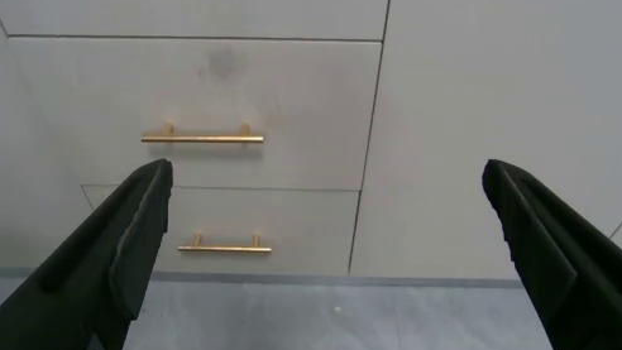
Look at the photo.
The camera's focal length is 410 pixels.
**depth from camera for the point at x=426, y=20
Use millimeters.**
436 millimeters

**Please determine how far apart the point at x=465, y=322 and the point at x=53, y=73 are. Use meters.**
0.75 meters

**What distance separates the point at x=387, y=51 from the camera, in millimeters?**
459 millimeters

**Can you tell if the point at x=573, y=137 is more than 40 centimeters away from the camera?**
yes

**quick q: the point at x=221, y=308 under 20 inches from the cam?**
no

